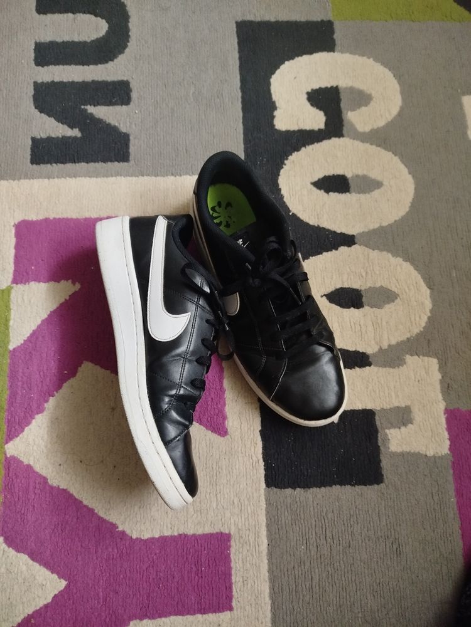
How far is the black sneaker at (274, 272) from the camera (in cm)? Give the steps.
Opposite edges: (209, 157), (321, 426)
Actual size across the view ≈ 29.5 cm
Size in pixels = √((321 - 209)² + (426 - 157)²) = 291 px
Focal length ≈ 440 px
Distance = focal length × actual size / size in pixels = 440 × 29.5 / 291 = 44.6 cm
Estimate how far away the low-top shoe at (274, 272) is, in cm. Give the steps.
Opposite edges: (210, 155), (321, 425)
Actual size across the view ≈ 29.6 cm
Size in pixels = √((321 - 210)² + (425 - 155)²) = 292 px
Distance = focal length × actual size / size in pixels = 440 × 29.6 / 292 = 44.6 cm
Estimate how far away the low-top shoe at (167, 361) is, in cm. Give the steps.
Opposite edges: (143, 216), (190, 502)
Actual size across the view ≈ 28.5 cm
Size in pixels = √((190 - 143)² + (502 - 216)²) = 290 px
Distance = focal length × actual size / size in pixels = 440 × 28.5 / 290 = 43.2 cm
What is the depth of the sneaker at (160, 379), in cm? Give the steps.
Opposite edges: (145, 215), (192, 501)
Actual size across the view ≈ 28.4 cm
Size in pixels = √((192 - 145)² + (501 - 215)²) = 290 px
Distance = focal length × actual size / size in pixels = 440 × 28.4 / 290 = 43.1 cm
